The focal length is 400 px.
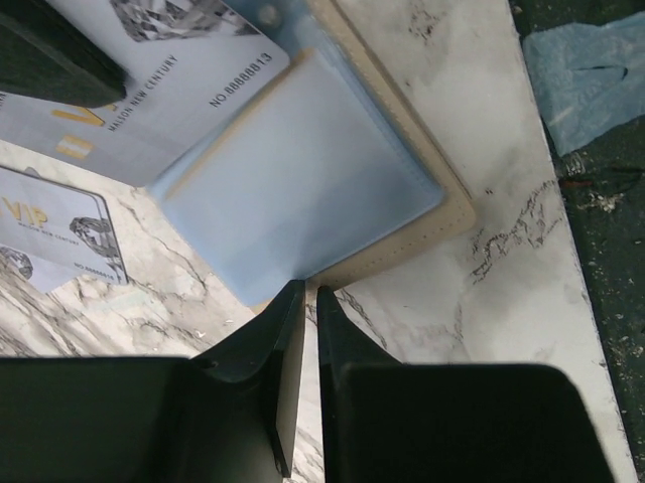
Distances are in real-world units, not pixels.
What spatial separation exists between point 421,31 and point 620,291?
0.370 feet

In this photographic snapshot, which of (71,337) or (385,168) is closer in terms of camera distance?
(385,168)

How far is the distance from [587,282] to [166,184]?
0.157m

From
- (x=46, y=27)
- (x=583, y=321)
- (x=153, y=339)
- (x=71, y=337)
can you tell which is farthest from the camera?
(x=71, y=337)

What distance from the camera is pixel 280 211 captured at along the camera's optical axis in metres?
0.135

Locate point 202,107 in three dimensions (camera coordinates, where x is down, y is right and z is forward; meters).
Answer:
(-0.040, -0.035, 0.113)

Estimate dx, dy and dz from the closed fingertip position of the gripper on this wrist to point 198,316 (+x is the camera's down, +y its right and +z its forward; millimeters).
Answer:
(17, -58, 51)

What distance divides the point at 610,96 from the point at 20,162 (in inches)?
9.03

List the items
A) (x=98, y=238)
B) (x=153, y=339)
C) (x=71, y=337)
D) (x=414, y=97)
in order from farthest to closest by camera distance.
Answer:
(x=71, y=337) > (x=153, y=339) > (x=98, y=238) > (x=414, y=97)

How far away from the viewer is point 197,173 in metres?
0.139

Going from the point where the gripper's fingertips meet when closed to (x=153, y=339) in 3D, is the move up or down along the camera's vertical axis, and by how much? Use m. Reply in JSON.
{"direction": "down", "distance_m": 0.036}

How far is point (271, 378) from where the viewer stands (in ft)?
0.242

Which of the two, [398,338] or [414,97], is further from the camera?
[398,338]

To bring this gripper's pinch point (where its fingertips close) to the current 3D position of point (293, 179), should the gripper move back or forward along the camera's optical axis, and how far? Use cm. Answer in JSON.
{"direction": "back", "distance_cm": 2.2}

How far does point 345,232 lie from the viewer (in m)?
0.131

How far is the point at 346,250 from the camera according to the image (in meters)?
0.135

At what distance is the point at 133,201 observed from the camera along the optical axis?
16.9 cm

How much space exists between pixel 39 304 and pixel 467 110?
27.7 centimetres

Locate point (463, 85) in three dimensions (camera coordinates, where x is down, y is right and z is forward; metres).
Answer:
(-0.042, 0.036, 0.102)

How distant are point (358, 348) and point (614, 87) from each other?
0.097 meters

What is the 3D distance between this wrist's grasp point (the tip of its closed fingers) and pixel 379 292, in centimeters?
2.7

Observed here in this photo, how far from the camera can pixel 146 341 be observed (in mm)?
232

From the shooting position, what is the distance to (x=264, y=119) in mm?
120

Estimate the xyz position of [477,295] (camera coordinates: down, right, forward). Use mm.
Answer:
(17, 53, 137)

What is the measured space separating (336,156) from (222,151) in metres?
0.040

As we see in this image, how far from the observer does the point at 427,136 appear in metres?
0.112

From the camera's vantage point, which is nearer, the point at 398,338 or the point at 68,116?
the point at 68,116
